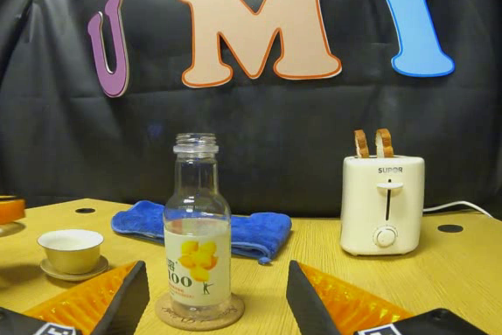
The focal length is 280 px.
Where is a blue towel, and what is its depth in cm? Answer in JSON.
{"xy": [261, 230], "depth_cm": 47.4}
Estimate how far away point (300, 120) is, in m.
0.639
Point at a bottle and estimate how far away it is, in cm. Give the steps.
Location: (198, 212)
Edge pixels: (164, 226), (229, 226)
Span in pixels = 229 − 164 = 65 px
Actual span ≈ 6.1 cm
Distance = focal length × actual span ÷ span in pixels = 280 × 6.1 ÷ 65 = 26.3 cm
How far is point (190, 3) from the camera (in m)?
0.688
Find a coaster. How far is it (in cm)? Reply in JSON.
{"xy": [163, 307], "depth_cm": 26.7}
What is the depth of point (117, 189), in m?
0.876
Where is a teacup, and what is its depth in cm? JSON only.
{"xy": [70, 246], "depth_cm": 30.7}
